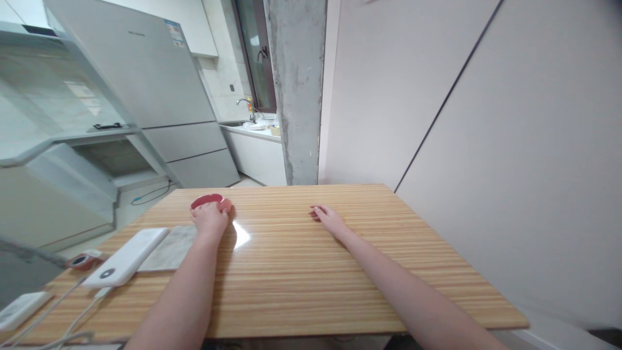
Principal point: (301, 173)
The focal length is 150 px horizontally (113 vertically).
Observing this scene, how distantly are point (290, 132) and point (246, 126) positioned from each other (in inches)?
26.41

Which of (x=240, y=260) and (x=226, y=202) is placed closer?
(x=240, y=260)

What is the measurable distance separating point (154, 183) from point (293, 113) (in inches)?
89.97

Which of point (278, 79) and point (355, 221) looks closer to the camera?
point (355, 221)

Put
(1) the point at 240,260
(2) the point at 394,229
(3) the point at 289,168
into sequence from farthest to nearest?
(3) the point at 289,168
(2) the point at 394,229
(1) the point at 240,260

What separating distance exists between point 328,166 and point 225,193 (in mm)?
521

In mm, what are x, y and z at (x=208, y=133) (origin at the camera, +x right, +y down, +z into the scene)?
(-818, -463, 1321)

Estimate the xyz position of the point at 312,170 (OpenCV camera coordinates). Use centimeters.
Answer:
(6.3, -2.0, 80.8)

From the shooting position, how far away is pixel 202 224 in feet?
1.216

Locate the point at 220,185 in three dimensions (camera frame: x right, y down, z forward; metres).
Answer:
(-0.876, 0.177, 1.623)

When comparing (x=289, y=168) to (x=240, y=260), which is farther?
(x=289, y=168)

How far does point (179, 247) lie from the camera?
37.1 centimetres

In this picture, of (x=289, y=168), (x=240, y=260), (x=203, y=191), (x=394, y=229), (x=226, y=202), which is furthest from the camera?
(x=289, y=168)

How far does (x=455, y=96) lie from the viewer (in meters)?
0.386

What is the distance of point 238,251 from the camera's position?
370 millimetres

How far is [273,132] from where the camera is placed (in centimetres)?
104.4

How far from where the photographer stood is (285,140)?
0.830 m

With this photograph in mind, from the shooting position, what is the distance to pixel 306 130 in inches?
27.06

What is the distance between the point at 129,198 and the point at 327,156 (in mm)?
2435

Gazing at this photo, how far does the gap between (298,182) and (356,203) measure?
1.676ft

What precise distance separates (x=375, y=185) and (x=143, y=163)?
14.082 feet

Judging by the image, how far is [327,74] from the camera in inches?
21.62

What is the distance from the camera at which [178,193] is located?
60.7 centimetres
